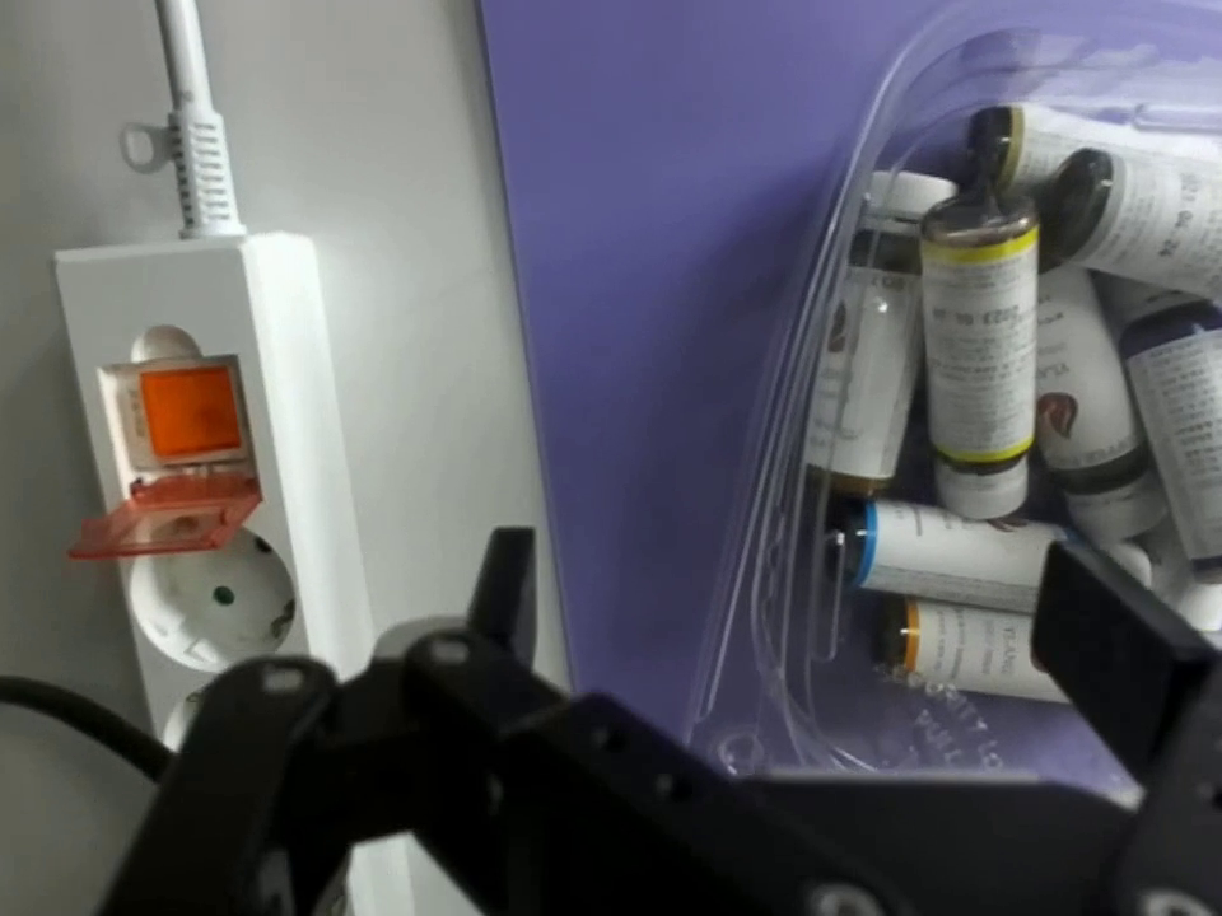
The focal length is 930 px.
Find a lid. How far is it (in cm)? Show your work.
Pixel: (975, 494)
Edge pixels: (937, 488), (1027, 490)
Span in the image = √((1027 - 937)² + (490 - 488)²) = 90 px
Actual span ≈ 2.1 cm
Distance = focal length × actual span / span in the image = 930 × 2.1 / 90 = 21.7 cm
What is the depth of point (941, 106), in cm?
23.1
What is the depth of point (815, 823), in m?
0.089
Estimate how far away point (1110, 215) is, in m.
0.193
